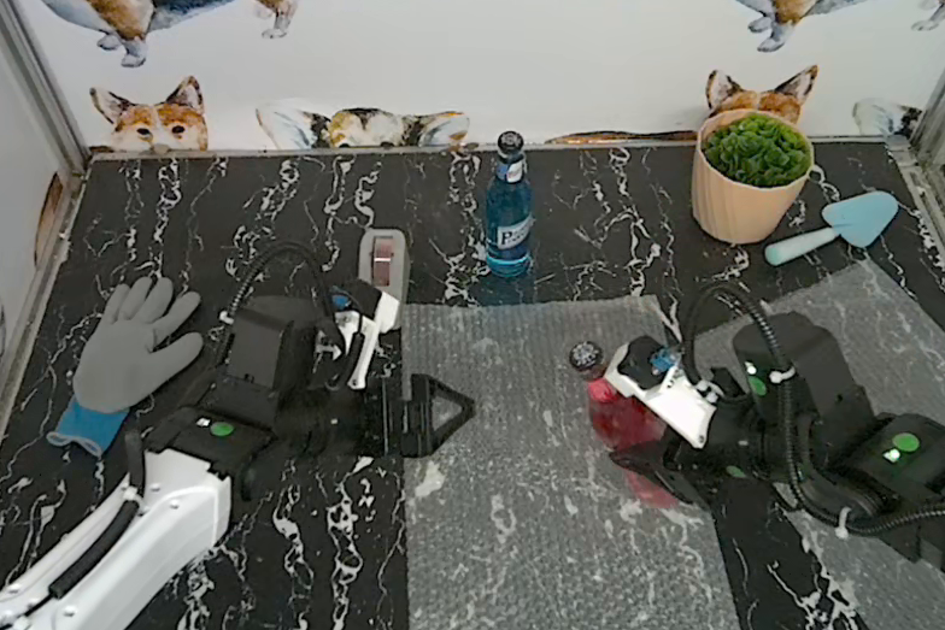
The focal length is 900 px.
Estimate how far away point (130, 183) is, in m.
1.213
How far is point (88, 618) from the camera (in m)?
0.472
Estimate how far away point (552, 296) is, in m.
1.086
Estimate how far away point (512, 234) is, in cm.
104.1
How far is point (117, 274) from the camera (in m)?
1.113
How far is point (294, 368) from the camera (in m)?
0.676
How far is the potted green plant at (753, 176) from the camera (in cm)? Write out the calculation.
Endpoints: (753, 109), (753, 242)
Real size ≈ 16.4 cm
Apparent size = 242 - 109 = 133 px
Depth = focal length × real size / apparent size = 900 × 16.4 / 133 = 111.0 cm
